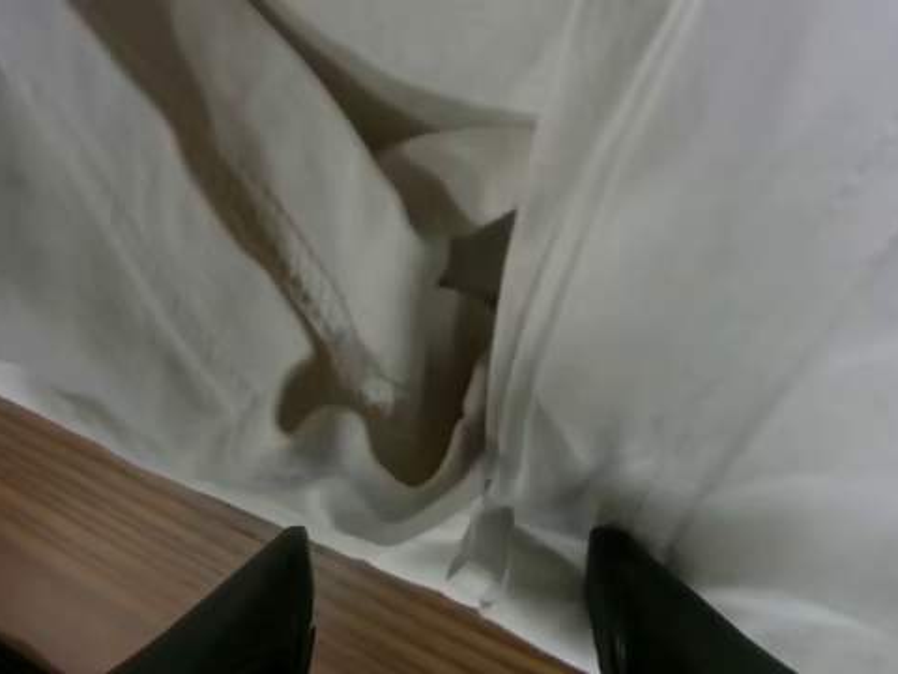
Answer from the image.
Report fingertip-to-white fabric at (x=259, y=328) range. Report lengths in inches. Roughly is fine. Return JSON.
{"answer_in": 2}
